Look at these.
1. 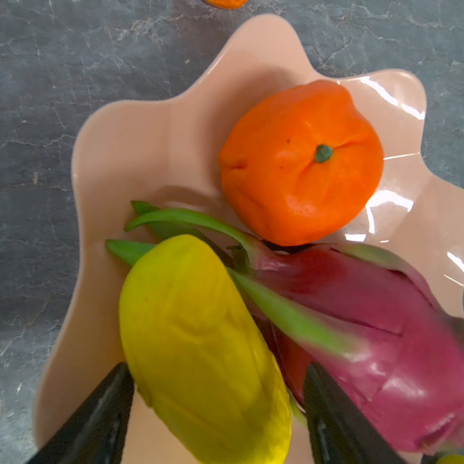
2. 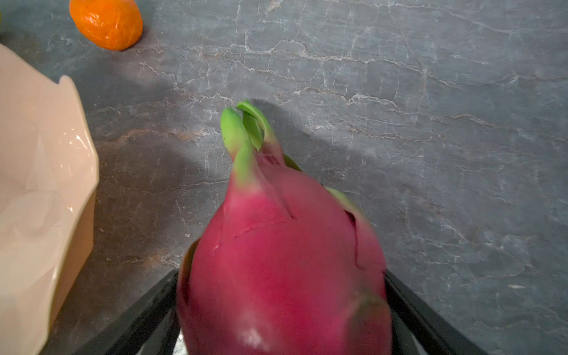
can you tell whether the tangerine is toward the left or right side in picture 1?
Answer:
Right
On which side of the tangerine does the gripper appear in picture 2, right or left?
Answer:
Right
